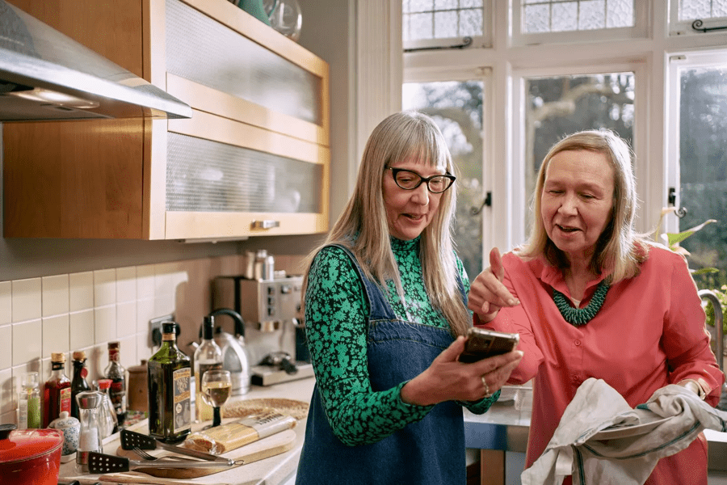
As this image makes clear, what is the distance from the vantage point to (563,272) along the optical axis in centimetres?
150

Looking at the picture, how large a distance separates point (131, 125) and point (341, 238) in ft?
2.46

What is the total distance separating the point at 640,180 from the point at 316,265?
2.03 meters

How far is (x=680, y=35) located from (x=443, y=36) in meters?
0.96

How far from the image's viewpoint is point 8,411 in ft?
5.56

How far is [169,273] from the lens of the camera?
7.95ft

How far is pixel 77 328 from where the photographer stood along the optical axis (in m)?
1.92

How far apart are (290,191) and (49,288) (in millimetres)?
985

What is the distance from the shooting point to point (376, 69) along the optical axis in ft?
9.32

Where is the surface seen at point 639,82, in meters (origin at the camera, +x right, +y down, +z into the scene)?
(1.14, -0.66, 2.75)

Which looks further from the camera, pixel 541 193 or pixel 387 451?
pixel 541 193

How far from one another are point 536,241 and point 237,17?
3.96ft

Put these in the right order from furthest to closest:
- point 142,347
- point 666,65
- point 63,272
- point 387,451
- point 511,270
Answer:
1. point 666,65
2. point 142,347
3. point 63,272
4. point 511,270
5. point 387,451

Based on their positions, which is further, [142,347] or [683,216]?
[683,216]

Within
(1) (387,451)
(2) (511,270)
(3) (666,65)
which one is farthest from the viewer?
(3) (666,65)

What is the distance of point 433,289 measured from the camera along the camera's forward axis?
1.28 metres

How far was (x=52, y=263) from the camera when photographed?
72.5 inches

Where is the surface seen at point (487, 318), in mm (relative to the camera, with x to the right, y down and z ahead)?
(225, 137, 1204)

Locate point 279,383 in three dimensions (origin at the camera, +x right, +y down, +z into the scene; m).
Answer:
(-0.32, 0.54, 2.55)

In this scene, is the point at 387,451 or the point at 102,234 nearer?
the point at 387,451

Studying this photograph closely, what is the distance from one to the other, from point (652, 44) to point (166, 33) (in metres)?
1.95

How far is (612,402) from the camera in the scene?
1.27m

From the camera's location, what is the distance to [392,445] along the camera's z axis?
1197mm
